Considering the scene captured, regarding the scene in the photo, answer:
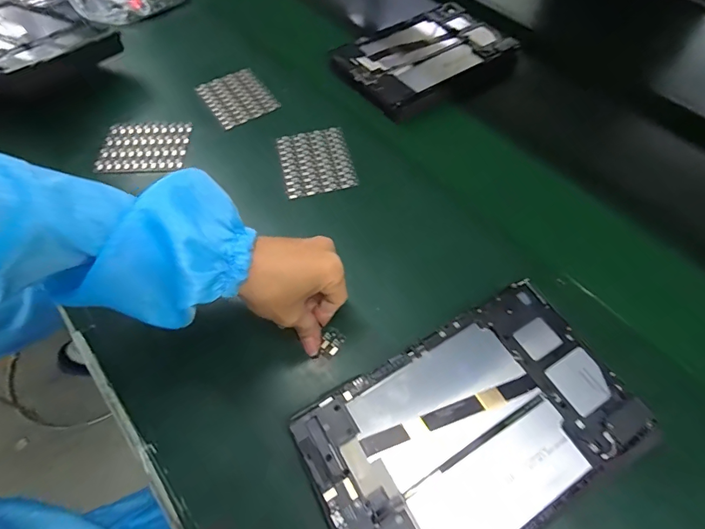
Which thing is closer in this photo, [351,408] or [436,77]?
[351,408]

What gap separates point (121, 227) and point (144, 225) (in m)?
0.014

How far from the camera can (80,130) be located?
57.5 centimetres

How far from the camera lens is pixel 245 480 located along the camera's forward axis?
1.118 ft

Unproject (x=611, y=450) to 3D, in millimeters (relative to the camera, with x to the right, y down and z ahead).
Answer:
(189, 136, 309)

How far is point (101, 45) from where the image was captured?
0.548 metres

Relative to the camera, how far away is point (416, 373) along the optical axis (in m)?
0.351

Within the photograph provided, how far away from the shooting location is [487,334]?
0.364 m

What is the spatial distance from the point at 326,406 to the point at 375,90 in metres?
0.390

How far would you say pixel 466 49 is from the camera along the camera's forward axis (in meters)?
0.589

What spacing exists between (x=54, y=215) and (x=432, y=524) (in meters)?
0.322

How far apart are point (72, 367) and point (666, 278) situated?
45.86 inches

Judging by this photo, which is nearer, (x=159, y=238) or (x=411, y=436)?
(x=159, y=238)

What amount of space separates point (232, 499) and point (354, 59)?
52.2 cm

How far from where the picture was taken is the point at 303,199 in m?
0.475

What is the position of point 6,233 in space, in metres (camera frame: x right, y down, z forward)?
(-0.206, -0.019, 0.266)

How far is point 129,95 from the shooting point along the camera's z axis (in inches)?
22.93

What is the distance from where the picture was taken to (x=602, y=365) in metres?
0.348

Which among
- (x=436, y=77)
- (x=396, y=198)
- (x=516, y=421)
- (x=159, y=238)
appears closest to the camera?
(x=159, y=238)

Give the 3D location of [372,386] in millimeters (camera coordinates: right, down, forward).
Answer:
(17, 97, 346)

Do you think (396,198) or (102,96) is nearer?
(396,198)

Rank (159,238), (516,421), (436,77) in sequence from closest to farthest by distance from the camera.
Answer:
(159,238) → (516,421) → (436,77)

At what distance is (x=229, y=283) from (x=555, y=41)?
990 mm
